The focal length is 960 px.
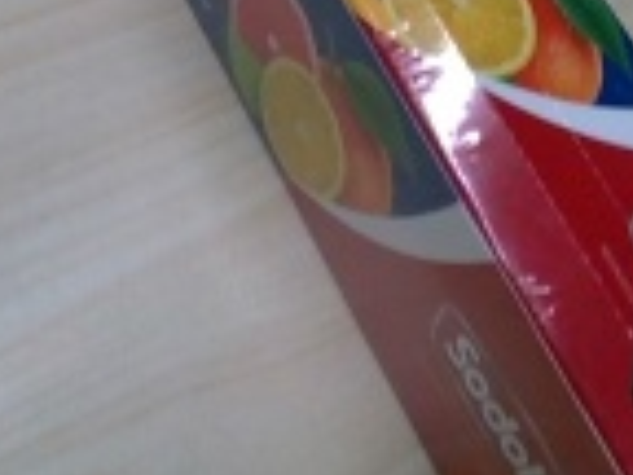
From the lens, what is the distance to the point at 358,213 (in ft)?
0.62

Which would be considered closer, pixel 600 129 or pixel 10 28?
pixel 600 129

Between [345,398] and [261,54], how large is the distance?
72 mm

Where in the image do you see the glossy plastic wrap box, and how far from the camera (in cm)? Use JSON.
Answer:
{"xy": [424, 213], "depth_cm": 17.1}

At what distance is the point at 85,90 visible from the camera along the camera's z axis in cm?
20.5

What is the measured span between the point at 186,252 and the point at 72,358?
1.31 inches

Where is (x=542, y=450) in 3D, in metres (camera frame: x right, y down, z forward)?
(0.036, 0.035, 0.170)

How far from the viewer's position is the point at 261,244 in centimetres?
20.7

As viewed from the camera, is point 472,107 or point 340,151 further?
point 340,151

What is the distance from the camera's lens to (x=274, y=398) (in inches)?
7.73

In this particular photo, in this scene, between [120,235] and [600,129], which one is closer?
[600,129]

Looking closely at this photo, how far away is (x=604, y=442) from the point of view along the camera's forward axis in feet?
0.52

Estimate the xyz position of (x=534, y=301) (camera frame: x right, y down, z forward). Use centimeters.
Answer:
(3.3, 1.0, 16.0)

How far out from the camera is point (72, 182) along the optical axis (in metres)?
0.20

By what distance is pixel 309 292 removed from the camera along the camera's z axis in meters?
0.21

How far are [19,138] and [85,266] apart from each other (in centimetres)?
3.1

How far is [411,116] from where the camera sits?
16.4 centimetres
